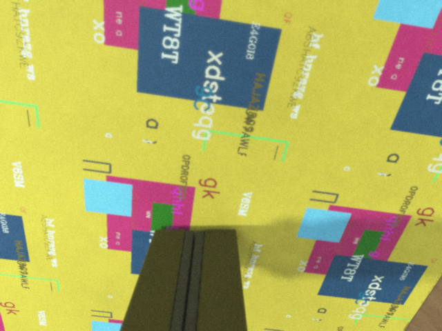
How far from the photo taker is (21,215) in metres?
0.101

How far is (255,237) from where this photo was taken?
0.104 m

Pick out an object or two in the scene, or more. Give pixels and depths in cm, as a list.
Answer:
- book (219, 150): 8.9 cm

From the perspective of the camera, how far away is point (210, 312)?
0.252 ft

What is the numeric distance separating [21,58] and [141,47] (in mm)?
26

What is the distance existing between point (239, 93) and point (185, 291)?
4.6 cm

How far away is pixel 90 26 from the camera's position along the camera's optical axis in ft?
0.244

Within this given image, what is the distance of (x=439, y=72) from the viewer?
0.078 meters

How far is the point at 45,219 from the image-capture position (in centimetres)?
10.2

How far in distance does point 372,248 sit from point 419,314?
0.188ft

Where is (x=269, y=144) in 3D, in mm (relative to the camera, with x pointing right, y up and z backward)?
(12, 5, -88)

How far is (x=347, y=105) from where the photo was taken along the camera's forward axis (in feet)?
0.271

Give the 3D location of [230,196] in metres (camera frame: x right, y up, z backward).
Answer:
(0.002, -0.008, -0.097)

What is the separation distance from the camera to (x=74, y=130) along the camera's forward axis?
87 millimetres
